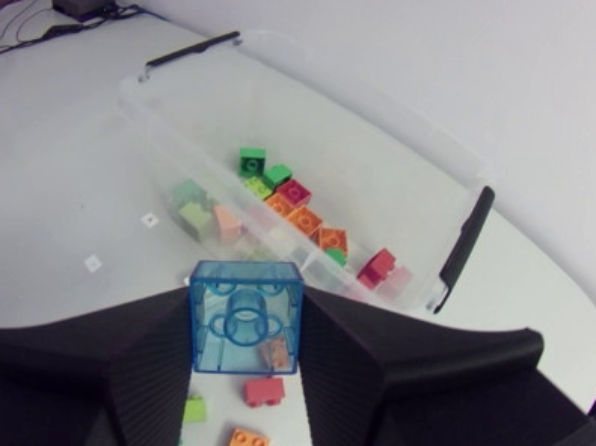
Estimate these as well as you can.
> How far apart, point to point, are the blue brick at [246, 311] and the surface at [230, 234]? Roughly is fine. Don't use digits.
eighteen centimetres
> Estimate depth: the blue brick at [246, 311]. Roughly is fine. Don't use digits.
nine centimetres
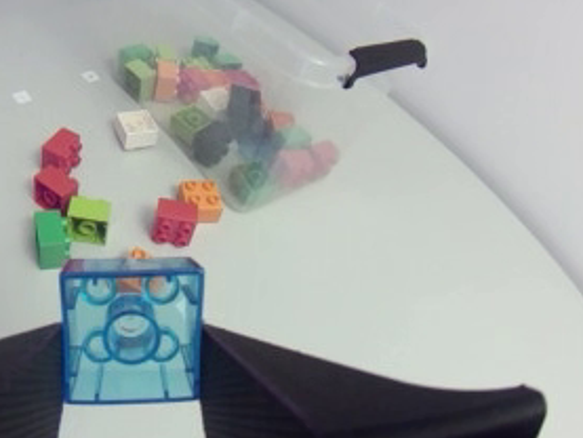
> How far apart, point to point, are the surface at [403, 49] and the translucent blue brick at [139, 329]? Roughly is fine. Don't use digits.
thirty-one centimetres
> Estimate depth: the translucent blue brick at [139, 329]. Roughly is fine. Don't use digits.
ten centimetres
